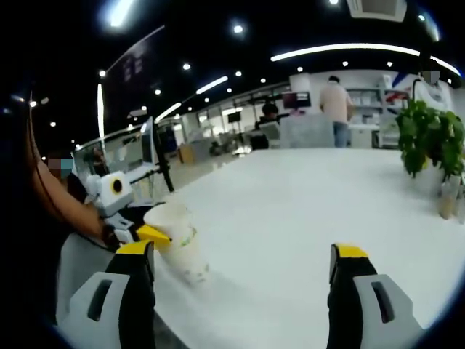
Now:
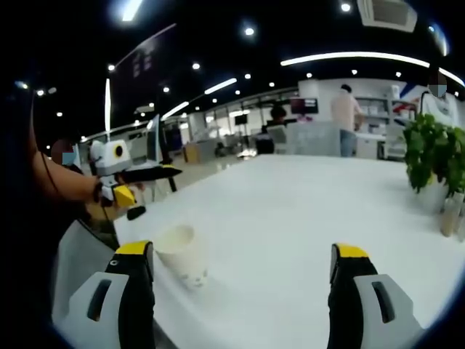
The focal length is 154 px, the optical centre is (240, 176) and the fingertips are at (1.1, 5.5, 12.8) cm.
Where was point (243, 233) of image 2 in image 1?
[242, 228]
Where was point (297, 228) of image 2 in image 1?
[295, 222]
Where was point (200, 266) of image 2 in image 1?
[201, 261]
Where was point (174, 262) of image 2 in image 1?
[175, 257]
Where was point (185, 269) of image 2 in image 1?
[187, 265]
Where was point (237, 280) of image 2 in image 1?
[238, 274]
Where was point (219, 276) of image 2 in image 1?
[222, 272]
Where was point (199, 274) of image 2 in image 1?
[201, 269]
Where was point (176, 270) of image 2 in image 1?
[177, 266]
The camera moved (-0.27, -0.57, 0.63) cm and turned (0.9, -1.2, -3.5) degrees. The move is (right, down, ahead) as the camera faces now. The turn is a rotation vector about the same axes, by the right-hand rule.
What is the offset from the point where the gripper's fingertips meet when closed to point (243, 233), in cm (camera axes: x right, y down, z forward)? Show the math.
Same point in image 1: (242, 228)
Lens distortion: small
With the camera's turn undone = (242, 228) rotated by (-0.9, 1.2, 3.5) degrees = (242, 231)
Shift in y = 231 - 233 = -2 px, too small to triangulate
Estimated depth ≈ 36.6 cm
Right of the camera ≈ 0.9 cm
Down from the camera ≈ 14.2 cm
Offset = (right, down, depth) - fingertips = (0.9, 14.2, 36.6) - (1.1, 5.5, 12.8) = (-0.2, 8.7, 23.8) cm
Would the fingertips close on that exact spot? no
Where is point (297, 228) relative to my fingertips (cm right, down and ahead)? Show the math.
Same point in image 1: (295, 222)
Lens distortion: small
With the camera's turn undone = (295, 222) rotated by (-0.9, 1.2, 3.5) degrees = (296, 228)
Shift in x = 296 - 297 = -1 px, too small to triangulate
Estimated depth ≈ 34.8 cm
Right of the camera ≈ 14.2 cm
Down from the camera ≈ 12.8 cm
Offset = (right, down, depth) - fingertips = (14.2, 12.8, 34.8) - (1.1, 5.5, 12.8) = (13.1, 7.3, 22.0) cm
Would the fingertips close on that exact spot? no
